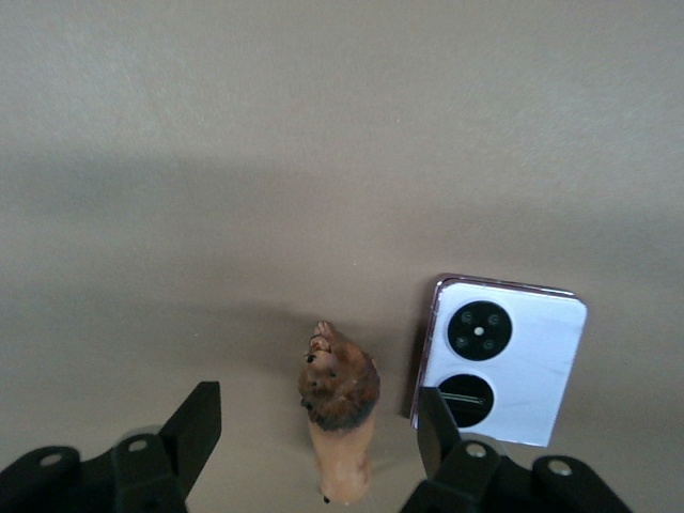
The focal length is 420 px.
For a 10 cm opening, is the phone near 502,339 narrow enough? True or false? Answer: true
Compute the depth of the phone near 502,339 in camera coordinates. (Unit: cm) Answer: 20.3 cm
